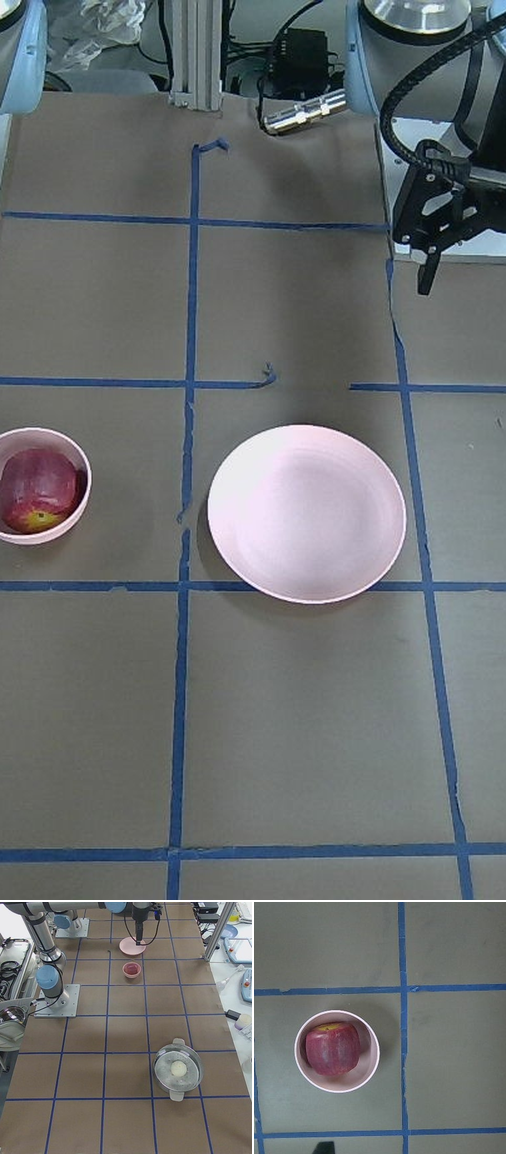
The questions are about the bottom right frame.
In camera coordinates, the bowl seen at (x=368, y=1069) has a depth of 47 cm.
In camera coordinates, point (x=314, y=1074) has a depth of 46 cm.
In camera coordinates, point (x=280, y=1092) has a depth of 51 cm.
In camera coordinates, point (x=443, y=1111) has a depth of 50 cm.
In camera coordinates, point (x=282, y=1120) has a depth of 52 cm.
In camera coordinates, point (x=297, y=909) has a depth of 46 cm.
